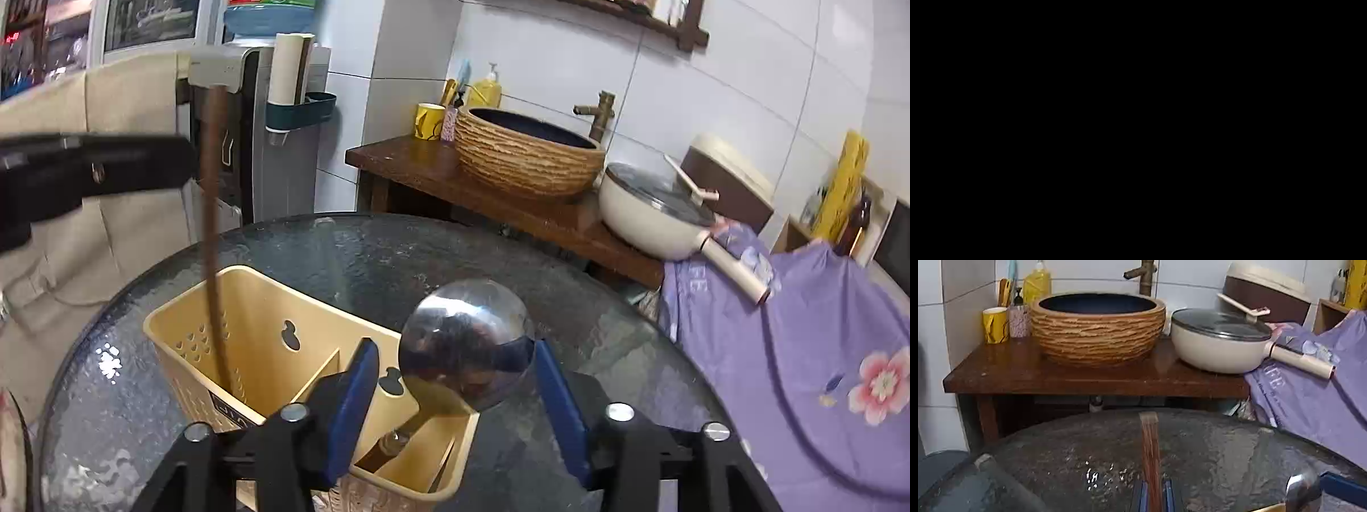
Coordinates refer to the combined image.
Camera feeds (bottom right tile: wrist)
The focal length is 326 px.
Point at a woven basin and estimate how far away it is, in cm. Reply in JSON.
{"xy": [1098, 329], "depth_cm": 73.1}
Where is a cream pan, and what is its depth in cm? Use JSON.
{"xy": [1220, 345], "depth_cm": 77.3}
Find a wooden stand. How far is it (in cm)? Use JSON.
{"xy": [1053, 372], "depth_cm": 78.3}
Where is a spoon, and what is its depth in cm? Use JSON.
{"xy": [1303, 498], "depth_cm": 19.3}
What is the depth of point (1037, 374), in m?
0.76
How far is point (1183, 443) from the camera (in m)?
0.56
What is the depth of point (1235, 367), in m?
0.81
